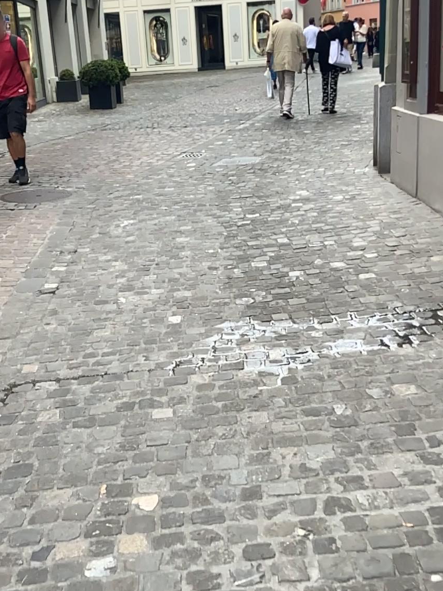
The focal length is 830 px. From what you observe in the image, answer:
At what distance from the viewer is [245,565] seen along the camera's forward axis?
2.20 meters

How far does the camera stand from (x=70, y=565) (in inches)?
89.5

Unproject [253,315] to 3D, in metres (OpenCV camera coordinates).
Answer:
(0.16, 0.10, 4.15)

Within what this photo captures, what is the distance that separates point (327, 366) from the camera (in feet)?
11.3

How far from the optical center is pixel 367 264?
15.9ft

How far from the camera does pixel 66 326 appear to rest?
4.21 m

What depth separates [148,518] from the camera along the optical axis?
8.09 ft

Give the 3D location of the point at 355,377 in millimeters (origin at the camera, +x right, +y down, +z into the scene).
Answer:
(533, 328, 3306)

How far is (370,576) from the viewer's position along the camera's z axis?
211 cm

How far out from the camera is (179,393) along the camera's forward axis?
333 centimetres

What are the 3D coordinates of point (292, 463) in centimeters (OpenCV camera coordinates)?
(23, 55, 270)

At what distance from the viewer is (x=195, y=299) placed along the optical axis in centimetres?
447
